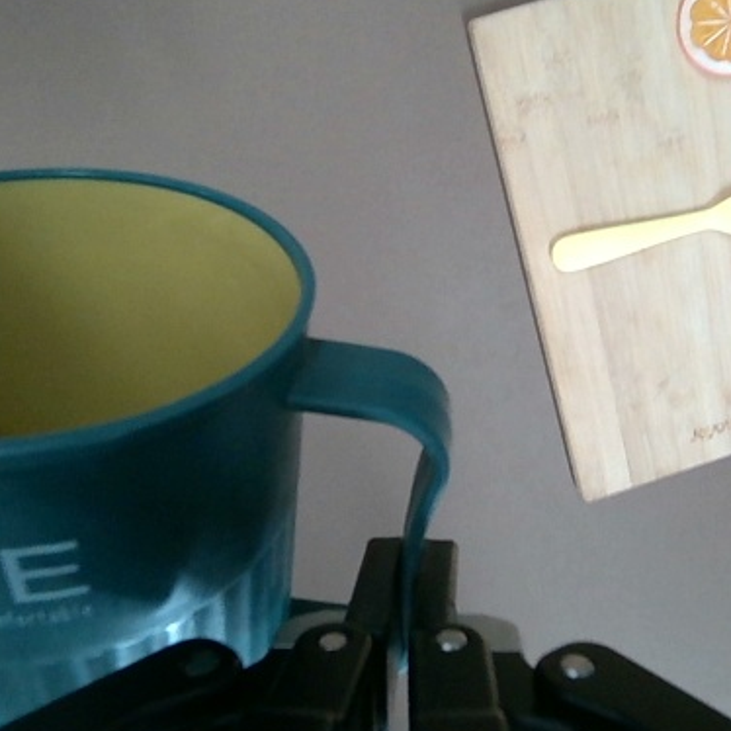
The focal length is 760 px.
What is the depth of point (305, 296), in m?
0.12
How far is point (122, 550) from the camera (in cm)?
10.0
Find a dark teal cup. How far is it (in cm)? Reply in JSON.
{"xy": [75, 368], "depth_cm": 15.5}
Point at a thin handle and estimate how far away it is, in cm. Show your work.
Position in the image: (601, 245)
Opposite edges: (551, 256), (706, 225)
Size in the image = sqrt((706 - 551)^2 + (256 - 225)^2) = 158 px
Real size ≈ 10.0 cm
Distance = focal length * real size / size in the image = 760 * 10.0 / 158 = 48.1 cm
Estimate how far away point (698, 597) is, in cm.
60.9
